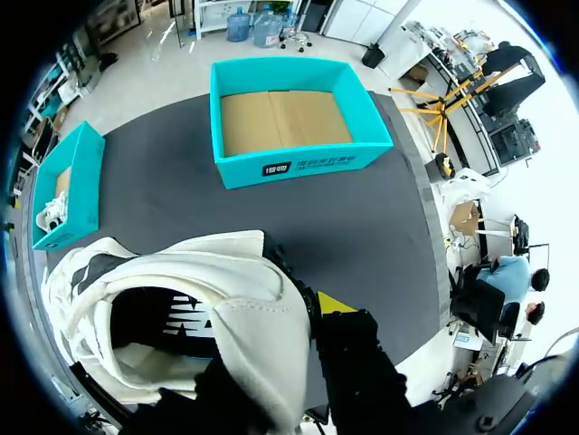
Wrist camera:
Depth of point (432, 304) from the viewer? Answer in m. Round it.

0.52 metres

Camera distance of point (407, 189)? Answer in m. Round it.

0.54 metres

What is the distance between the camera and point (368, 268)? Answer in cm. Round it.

46 centimetres

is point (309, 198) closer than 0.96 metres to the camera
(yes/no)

yes

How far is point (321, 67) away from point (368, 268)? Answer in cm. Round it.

57 centimetres

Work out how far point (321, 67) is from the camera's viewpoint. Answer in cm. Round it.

40 centimetres

